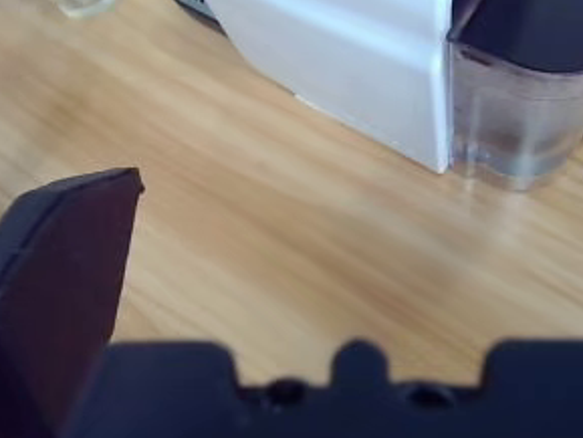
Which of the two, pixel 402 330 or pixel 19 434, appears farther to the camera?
pixel 402 330

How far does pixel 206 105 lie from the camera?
456 millimetres

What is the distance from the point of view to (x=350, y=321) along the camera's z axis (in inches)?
15.19

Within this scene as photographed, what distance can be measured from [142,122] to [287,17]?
0.193 m

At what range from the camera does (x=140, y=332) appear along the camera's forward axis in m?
0.421

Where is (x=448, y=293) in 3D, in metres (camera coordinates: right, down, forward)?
(0.100, 0.048, 0.374)

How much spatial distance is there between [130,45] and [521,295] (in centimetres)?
35.2

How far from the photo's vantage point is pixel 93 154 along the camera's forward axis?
0.470 m

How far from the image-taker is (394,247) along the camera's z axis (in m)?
0.392

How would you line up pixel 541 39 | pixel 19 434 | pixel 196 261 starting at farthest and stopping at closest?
pixel 196 261, pixel 541 39, pixel 19 434

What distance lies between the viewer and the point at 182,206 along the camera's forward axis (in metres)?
0.438

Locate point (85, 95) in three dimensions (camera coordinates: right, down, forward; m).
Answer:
(-0.159, -0.096, 0.485)

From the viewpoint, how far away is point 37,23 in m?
0.517

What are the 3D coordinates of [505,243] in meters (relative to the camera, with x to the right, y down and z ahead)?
(0.137, 0.016, 0.373)

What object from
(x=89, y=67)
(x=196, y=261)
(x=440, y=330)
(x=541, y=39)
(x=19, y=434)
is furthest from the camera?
(x=89, y=67)

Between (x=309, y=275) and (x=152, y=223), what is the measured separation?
0.404 ft

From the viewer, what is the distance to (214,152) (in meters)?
0.444

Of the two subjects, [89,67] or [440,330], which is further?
[89,67]

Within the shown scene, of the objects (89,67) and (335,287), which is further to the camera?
(89,67)

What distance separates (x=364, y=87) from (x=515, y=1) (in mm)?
113

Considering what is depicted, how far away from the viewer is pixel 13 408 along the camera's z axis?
8.5cm

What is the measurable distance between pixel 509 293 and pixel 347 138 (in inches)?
6.00

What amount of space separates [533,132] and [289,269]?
18.7 cm
